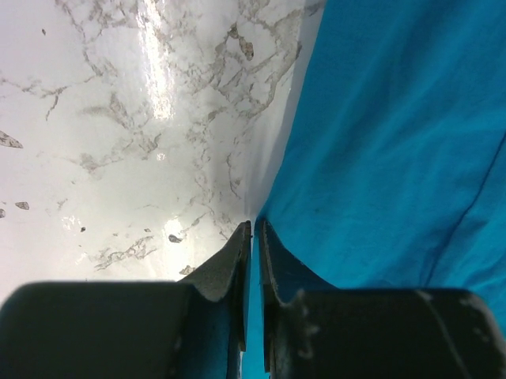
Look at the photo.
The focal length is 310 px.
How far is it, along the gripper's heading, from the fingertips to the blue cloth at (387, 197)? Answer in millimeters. 11
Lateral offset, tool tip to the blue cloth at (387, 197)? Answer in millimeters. 65 to the right
